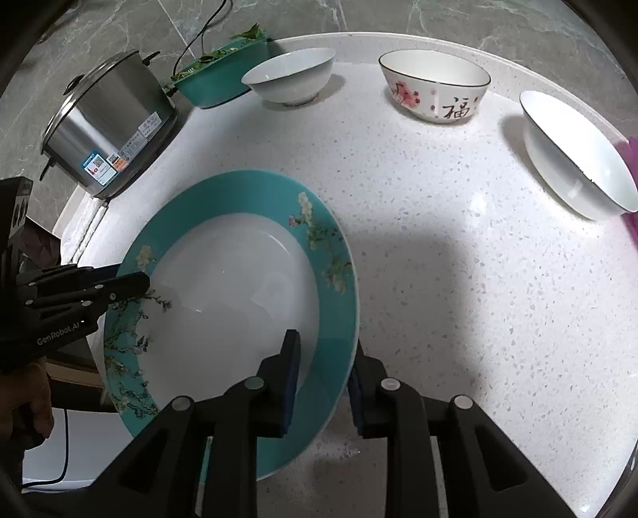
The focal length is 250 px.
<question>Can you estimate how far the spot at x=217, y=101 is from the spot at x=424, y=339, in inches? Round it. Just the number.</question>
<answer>18</answer>
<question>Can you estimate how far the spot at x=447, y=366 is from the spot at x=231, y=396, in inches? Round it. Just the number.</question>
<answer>4</answer>
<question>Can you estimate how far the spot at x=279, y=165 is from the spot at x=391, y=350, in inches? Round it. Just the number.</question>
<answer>7</answer>
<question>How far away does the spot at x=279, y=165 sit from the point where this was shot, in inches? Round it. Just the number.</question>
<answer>8</answer>
